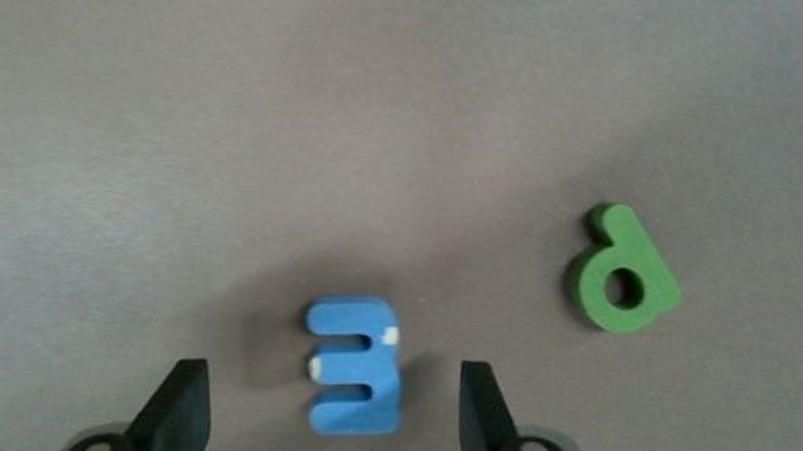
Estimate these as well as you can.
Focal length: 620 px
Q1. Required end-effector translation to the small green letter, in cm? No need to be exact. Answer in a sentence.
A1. Reaching the small green letter means the fingers travel 8 centimetres to the right, 4 centimetres up and 0 centimetres forward.

